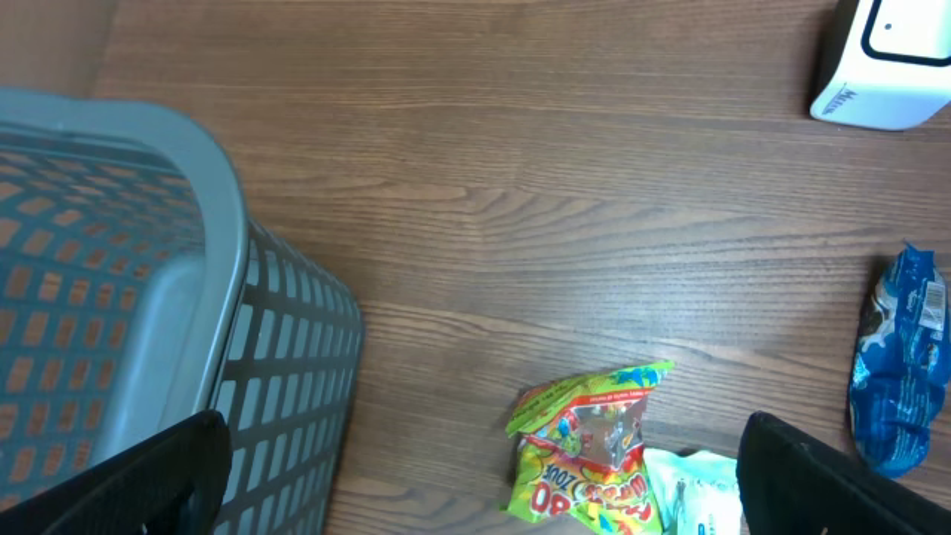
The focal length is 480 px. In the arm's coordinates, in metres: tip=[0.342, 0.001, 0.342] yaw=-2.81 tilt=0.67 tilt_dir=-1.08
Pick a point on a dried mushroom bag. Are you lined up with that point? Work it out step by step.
Dried mushroom bag: pixel (575, 418)
Going straight down, the gripper lands at: (523, 385)
Offset right in the picture ≈ 0.043 m
Offset up in the picture ≈ -0.023 m
Picture right, in the arm's axes = (cos(yaw), sin(yaw)) = (cos(-2.81), sin(-2.81)) = (-0.946, -0.326)
Picture up, in the arm's axes = (-sin(yaw), cos(yaw)) = (0.326, -0.946)
Move = offset right × picture right + offset up × picture up = 0.043 × (-0.946, -0.326) + (-0.023) × (0.326, -0.946) = (-0.048, 0.008) m
Target = tip + move = (0.342, 0.001) + (-0.048, 0.008) = (0.294, 0.009) m
Distance to move = √((-0.048)² + 0.008²) = 0.049 m
Lined up (within 0.02 m)? 0.049 ≥ 0.02, so no
